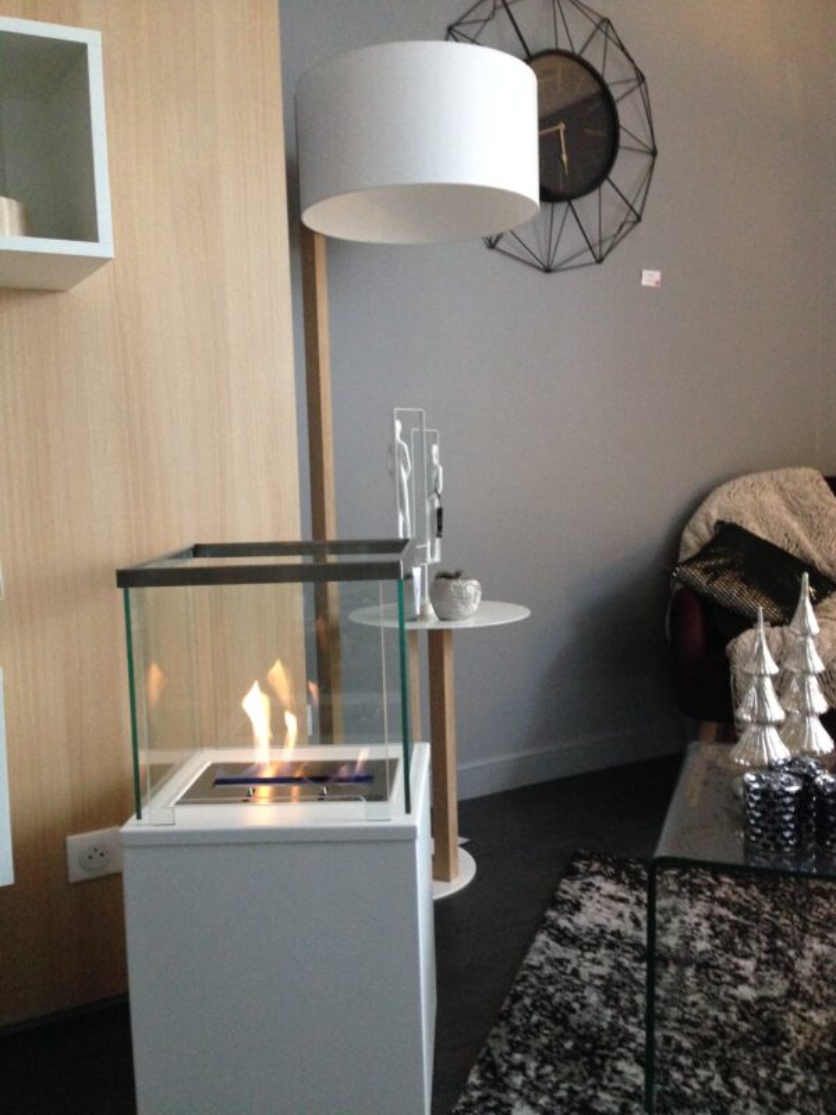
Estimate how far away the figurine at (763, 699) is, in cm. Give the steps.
Opposite edges: (759, 610), (779, 765)
Real size ≈ 25.2 cm
Size in pixels = √((779 - 759)² + (765 - 610)²) = 156 px
Focal length ≈ 1060 px
Depth = focal length · real size / size in pixels = 1060 · 25.2 / 156 = 171.2 cm
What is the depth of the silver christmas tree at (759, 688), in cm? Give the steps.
Opposite edges: (758, 610), (777, 765)
Real size ≈ 25.2 cm
Size in pixels = √((777 - 758)² + (765 - 610)²) = 156 px
Depth = focal length · real size / size in pixels = 1060 · 25.2 / 156 = 171.2 cm
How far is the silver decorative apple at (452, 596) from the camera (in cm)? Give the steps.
Opposite edges: (429, 595), (482, 595)
Real size ≈ 11.8 cm
Size in pixels = 482 - 429 = 53 px
Depth = focal length · real size / size in pixels = 1060 · 11.8 / 53 = 236.0 cm
